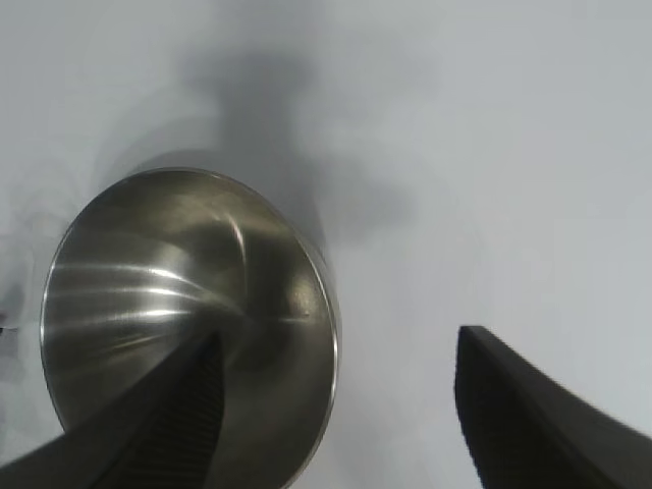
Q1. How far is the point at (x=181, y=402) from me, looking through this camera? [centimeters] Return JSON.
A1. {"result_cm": 9.2}

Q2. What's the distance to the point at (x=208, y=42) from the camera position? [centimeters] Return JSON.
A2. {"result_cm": 33.7}

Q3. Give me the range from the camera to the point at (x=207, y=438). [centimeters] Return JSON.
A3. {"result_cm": 10.8}

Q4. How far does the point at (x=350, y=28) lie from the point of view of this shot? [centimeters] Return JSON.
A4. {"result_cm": 31.9}

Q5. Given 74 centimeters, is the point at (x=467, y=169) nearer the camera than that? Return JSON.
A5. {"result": true}

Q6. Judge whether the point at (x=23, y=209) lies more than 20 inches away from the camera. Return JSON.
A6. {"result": false}

